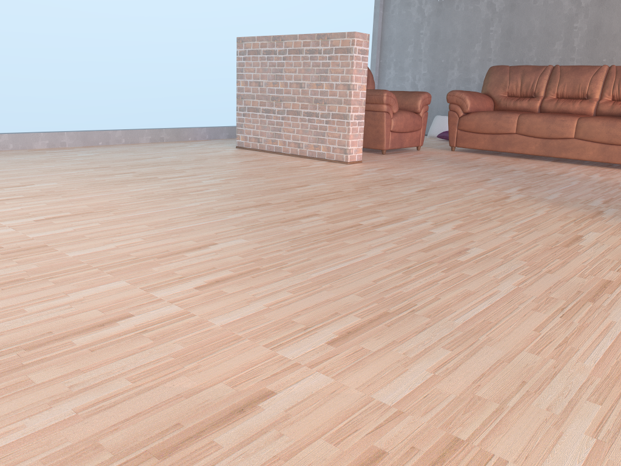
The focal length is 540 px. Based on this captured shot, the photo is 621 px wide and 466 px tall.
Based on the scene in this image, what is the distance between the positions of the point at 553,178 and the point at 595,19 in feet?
11.0

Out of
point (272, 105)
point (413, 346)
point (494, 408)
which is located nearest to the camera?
point (494, 408)

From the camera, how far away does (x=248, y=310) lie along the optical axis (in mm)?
1487

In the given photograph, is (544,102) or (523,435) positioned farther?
(544,102)

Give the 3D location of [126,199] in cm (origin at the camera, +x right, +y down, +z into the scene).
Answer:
(-97, -18, 284)

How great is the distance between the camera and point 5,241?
203 centimetres

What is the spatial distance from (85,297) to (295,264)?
2.27 ft

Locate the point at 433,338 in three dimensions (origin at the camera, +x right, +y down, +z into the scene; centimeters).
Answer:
(31, 27, 136)

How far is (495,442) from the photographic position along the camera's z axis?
3.15ft

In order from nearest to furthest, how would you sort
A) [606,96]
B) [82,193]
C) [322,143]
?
[82,193] → [322,143] → [606,96]

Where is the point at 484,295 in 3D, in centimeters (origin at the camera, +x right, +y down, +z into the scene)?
(54, 19, 167)

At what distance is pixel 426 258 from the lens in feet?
6.62

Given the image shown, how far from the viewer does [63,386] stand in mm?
1081

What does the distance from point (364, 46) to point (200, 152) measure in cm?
174

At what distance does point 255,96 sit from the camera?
5.13 metres

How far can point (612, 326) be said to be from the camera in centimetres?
147

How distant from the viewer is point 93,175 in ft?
11.6

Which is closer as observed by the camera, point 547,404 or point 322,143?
point 547,404

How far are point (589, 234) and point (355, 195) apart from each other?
1271mm

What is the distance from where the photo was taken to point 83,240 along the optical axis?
6.81 feet

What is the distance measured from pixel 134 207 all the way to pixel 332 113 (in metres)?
2.34

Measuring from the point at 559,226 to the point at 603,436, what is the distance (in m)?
1.82

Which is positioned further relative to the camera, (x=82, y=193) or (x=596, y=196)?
(x=596, y=196)
